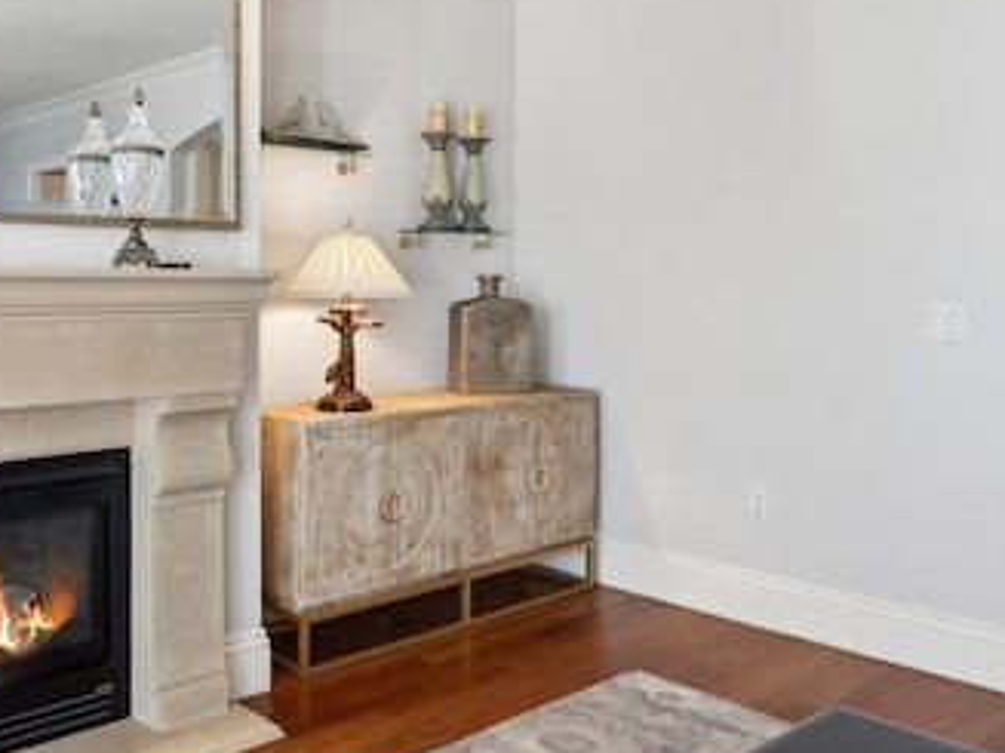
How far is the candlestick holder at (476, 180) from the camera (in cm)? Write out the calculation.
Opposite edges: (472, 136), (474, 234)
True size ≈ 40.4 cm
Apparent size = √((474 − 472)² + (234 − 136)²) = 98 px
Focal length ≈ 1070 px
Depth = focal length × true size / apparent size = 1070 × 40.4 / 98 = 441.1 cm
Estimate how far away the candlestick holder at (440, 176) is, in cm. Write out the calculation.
Opposite edges: (437, 133), (437, 232)
True size ≈ 39.7 cm
Apparent size = 232 − 133 = 99 px
Depth = focal length × true size / apparent size = 1070 × 39.7 / 99 = 429.1 cm
